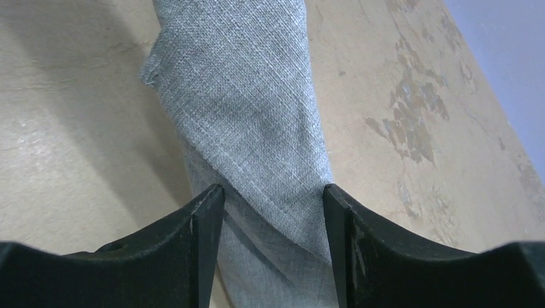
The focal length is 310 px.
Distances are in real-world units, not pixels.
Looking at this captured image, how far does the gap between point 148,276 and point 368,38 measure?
0.362 meters

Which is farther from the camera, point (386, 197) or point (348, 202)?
point (386, 197)

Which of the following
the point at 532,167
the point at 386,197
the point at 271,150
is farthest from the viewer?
the point at 532,167

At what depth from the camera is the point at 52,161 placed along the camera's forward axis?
16.6 centimetres

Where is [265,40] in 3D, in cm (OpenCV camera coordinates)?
(-0.3, -4.8, 13.0)

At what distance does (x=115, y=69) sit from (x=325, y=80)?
0.600ft

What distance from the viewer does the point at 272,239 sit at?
15.0 cm

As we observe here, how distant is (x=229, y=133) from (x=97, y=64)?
11.6 centimetres

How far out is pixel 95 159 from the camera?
0.580 ft

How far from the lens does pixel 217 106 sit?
5.24 inches

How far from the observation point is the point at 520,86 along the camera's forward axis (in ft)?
1.656

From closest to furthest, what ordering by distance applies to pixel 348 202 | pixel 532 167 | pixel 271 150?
pixel 348 202, pixel 271 150, pixel 532 167

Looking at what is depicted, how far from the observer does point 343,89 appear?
308 millimetres

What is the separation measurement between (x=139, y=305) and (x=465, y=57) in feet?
1.897

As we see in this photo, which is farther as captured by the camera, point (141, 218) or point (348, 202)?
point (141, 218)

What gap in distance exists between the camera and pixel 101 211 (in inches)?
6.74

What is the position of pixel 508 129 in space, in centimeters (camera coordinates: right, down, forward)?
(40.1, -4.2, 50.7)

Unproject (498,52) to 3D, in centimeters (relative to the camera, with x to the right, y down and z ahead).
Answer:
(38.0, -17.2, 50.3)

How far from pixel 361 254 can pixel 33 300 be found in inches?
2.84

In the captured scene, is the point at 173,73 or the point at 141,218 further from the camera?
the point at 141,218

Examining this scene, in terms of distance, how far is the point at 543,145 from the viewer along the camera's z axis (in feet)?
1.703

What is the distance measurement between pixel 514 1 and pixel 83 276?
24.81 inches

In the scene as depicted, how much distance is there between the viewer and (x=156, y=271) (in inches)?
2.61
